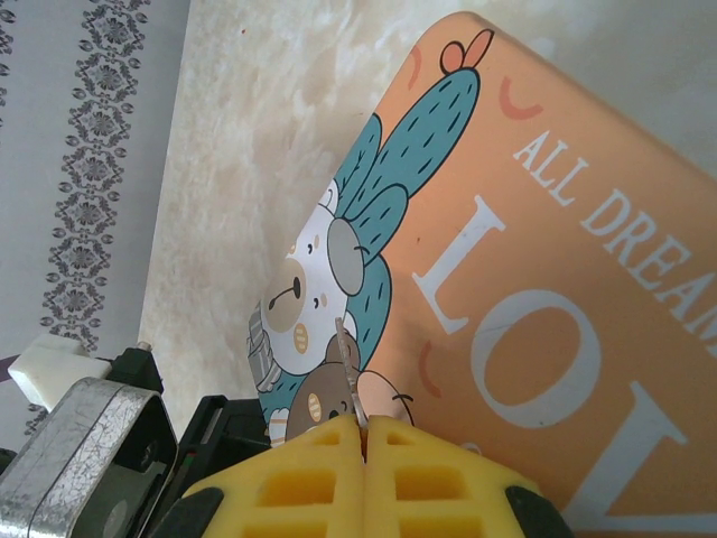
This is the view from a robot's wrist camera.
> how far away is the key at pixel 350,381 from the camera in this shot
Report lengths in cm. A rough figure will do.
10 cm
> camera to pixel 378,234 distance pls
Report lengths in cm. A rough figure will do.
11 cm
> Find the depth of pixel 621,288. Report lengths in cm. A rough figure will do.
6 cm
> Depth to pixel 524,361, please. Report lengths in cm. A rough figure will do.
8 cm
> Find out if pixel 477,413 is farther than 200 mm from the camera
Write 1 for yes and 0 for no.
0
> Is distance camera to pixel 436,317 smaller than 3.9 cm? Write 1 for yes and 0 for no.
0
